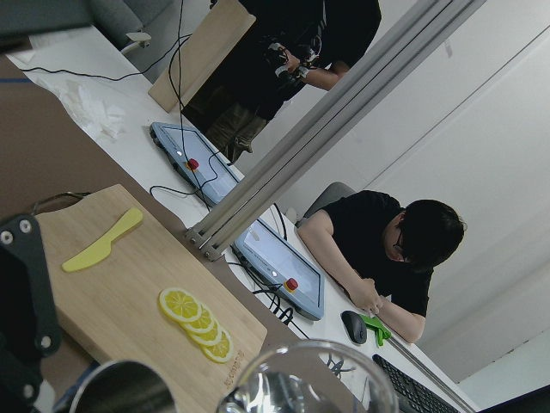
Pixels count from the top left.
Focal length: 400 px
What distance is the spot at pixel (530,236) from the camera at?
Roughly 2454 mm
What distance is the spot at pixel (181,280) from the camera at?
Roughly 563 mm
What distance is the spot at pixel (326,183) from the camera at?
Roughly 2594 mm
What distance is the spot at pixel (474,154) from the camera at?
Roughly 2372 mm
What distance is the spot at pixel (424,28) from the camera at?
Roughly 517 mm
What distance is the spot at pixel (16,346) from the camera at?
Roughly 149 mm
